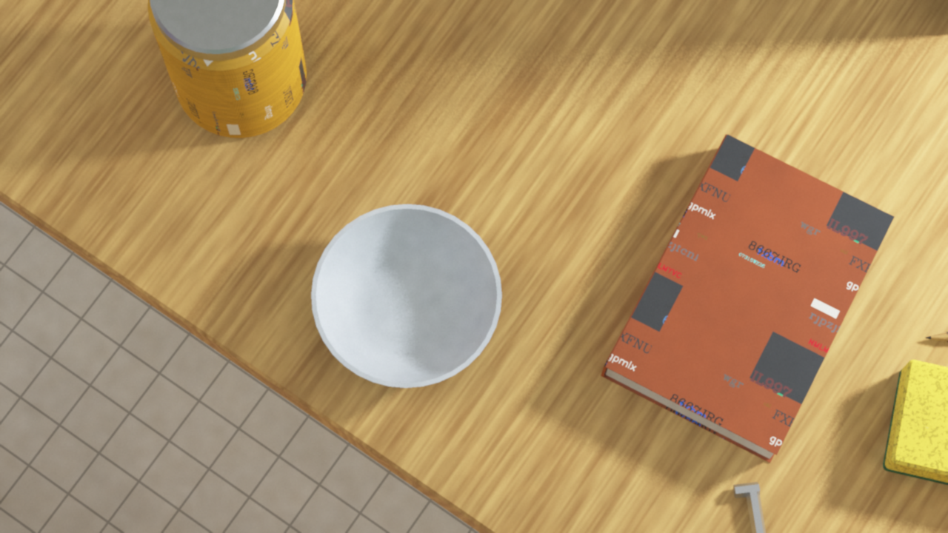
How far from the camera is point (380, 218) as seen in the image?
129.9cm

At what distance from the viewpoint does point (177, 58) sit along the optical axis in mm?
1221

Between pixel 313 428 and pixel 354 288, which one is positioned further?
pixel 313 428

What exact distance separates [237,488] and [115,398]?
149 mm

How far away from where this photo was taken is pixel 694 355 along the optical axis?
127.5cm

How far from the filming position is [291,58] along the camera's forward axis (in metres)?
1.270

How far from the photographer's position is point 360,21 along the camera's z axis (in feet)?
4.485

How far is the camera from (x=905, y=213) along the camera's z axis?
133.3 centimetres

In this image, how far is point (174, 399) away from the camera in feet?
6.353

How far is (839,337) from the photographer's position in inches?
51.52

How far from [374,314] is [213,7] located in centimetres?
23.0

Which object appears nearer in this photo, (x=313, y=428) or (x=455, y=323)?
(x=455, y=323)

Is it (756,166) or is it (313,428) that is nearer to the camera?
(756,166)

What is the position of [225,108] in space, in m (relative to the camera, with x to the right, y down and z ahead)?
(-0.159, -0.101, 1.283)

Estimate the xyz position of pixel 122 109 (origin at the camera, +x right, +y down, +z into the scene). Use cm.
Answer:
(-23.6, -10.5, 134.7)

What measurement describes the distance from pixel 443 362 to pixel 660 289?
0.483 ft

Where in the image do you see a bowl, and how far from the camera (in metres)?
[406,295], 1.309 metres

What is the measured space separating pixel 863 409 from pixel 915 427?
4.3 cm
